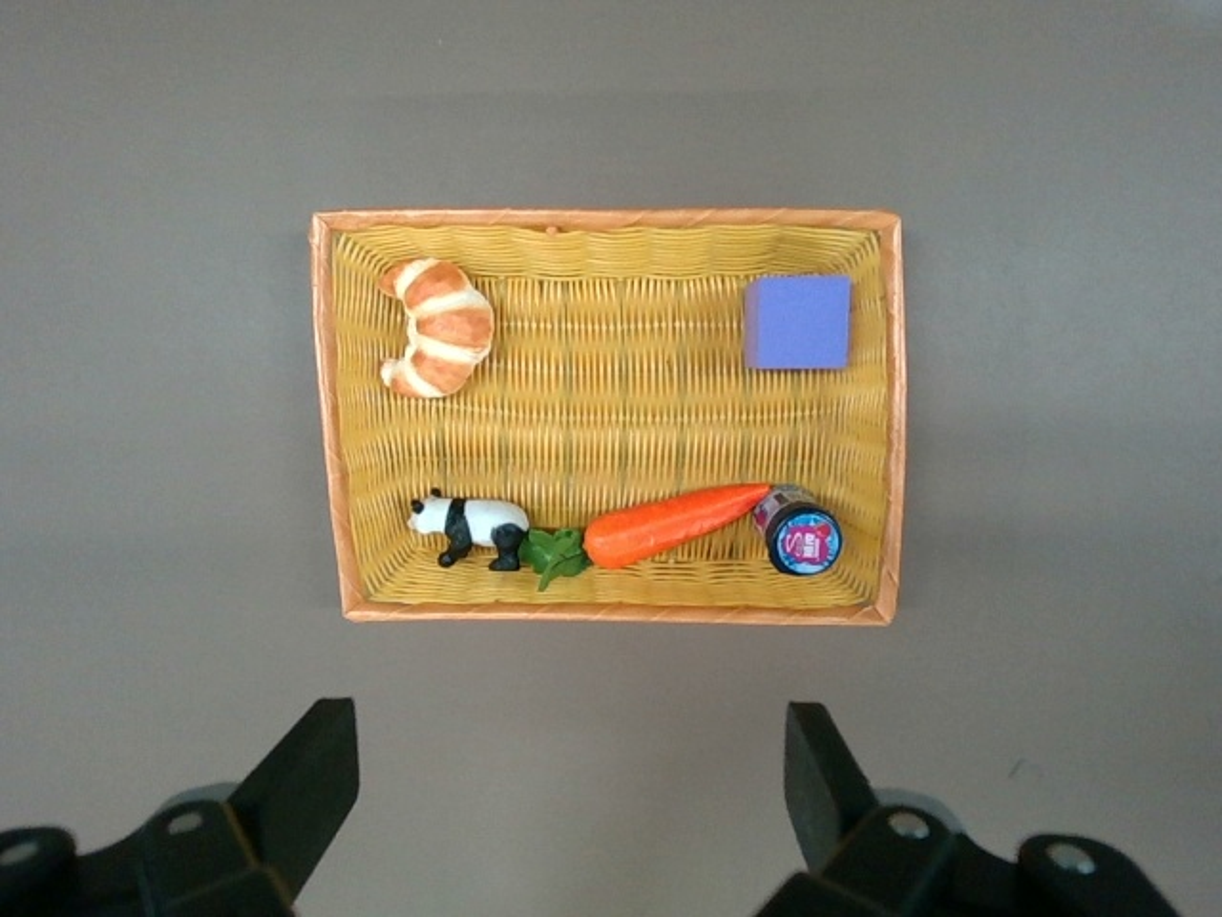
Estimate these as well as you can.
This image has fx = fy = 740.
- I'm curious how long the basket is.
Options: 39.5 cm | 18.4 cm | 26.9 cm | 57.9 cm
- 39.5 cm
- the basket how wide
Options: 40.2 cm | 19.0 cm | 27.7 cm
- 27.7 cm
- Could you tell me the width of the block?
Options: 1.5 cm | 0.7 cm | 6.8 cm | 3.2 cm
- 6.8 cm
- distance from camera to the block?
Options: 14.6 cm | 26.8 cm | 49.2 cm
- 49.2 cm
- For this image, determine the depth of the basket.
Options: 56.2 cm | 31.9 cm
- 56.2 cm
